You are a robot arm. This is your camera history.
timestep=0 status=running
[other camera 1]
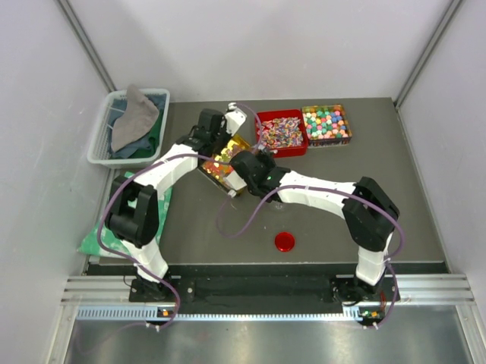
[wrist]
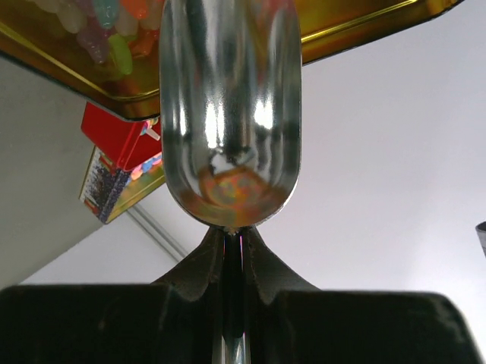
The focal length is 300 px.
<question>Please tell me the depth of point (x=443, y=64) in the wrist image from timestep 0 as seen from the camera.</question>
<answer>390 mm</answer>
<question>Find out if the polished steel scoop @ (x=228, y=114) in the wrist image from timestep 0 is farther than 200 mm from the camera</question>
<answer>no</answer>
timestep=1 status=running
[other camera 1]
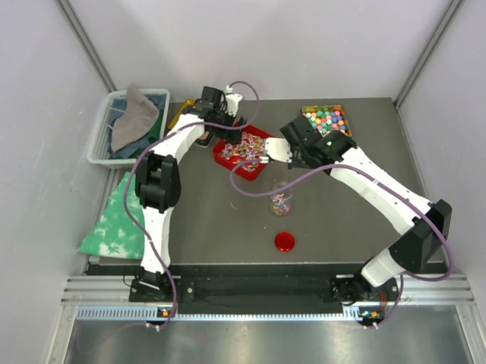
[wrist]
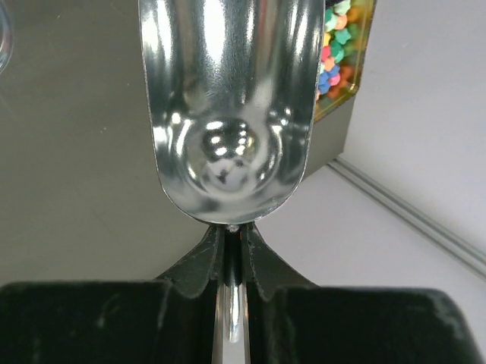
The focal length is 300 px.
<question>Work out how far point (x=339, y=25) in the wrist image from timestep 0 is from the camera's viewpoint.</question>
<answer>156 mm</answer>
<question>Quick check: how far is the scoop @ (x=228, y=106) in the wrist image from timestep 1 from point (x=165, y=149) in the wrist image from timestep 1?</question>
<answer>29 mm</answer>
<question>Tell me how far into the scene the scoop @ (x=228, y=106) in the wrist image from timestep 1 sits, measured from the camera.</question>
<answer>111 mm</answer>
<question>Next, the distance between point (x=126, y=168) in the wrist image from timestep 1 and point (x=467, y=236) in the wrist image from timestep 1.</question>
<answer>630 mm</answer>
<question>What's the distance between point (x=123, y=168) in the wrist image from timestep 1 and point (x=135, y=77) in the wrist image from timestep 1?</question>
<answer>112 mm</answer>
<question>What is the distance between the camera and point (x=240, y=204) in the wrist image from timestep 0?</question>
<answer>124 mm</answer>
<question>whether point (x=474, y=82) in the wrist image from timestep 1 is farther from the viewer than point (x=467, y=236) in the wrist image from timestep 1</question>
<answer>no</answer>
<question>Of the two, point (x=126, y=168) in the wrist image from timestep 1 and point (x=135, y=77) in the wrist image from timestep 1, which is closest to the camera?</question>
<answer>point (x=135, y=77) in the wrist image from timestep 1</answer>
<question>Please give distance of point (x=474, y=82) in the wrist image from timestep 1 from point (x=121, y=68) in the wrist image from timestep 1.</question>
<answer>478 mm</answer>
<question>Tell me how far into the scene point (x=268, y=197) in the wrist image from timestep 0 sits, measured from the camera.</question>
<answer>125 mm</answer>
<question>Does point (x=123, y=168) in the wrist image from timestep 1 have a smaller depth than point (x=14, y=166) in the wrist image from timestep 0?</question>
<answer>no</answer>
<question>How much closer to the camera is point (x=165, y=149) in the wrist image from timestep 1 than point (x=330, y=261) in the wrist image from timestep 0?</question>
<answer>504 mm</answer>
